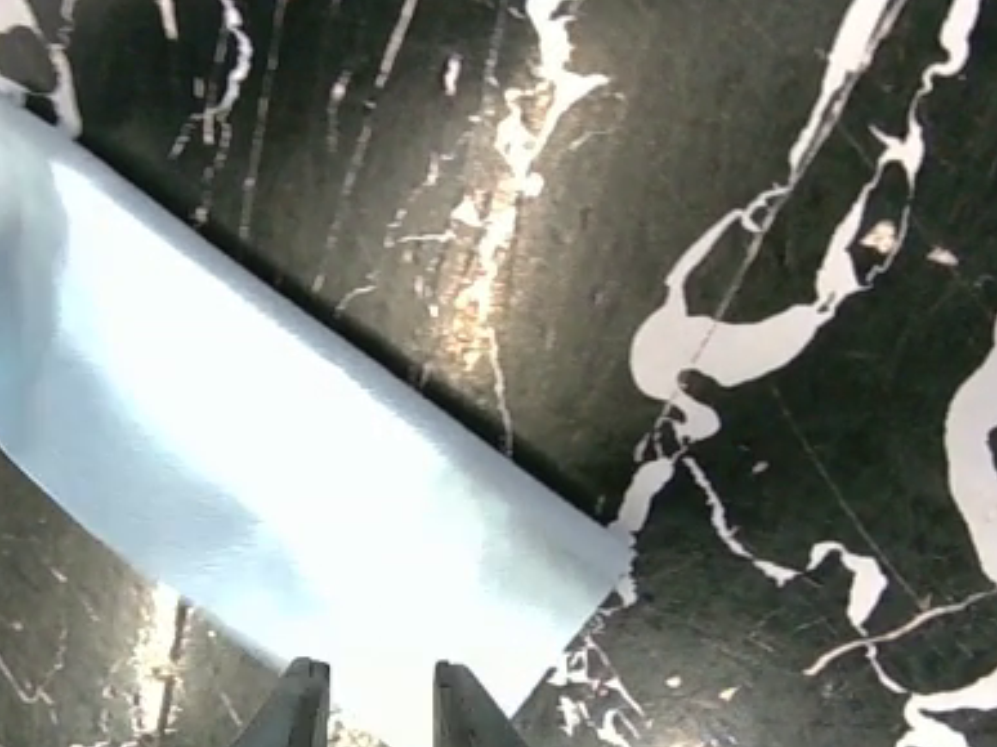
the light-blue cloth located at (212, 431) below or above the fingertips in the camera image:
Above.
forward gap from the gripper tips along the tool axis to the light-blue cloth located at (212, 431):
0.04 metres.
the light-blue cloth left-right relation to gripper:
Left.
